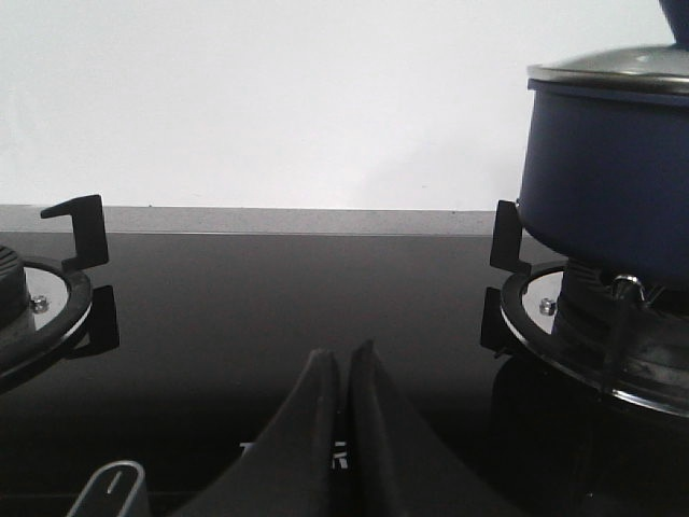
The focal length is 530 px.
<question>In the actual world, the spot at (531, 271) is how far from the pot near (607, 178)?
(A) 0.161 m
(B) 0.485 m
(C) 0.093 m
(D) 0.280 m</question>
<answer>A</answer>
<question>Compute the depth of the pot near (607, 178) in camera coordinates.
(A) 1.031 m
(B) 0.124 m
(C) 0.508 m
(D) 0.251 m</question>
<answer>D</answer>
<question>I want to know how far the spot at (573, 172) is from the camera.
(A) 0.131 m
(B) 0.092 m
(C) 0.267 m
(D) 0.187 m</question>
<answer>C</answer>
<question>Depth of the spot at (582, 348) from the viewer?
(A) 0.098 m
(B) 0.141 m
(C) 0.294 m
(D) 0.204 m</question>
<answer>C</answer>
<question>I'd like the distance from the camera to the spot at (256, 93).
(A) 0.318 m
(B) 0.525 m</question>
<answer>B</answer>
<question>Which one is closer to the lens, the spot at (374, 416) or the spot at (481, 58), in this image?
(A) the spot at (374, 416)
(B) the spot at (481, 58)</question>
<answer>A</answer>
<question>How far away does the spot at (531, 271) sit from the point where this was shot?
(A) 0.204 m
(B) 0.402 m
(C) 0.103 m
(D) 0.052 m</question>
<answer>B</answer>
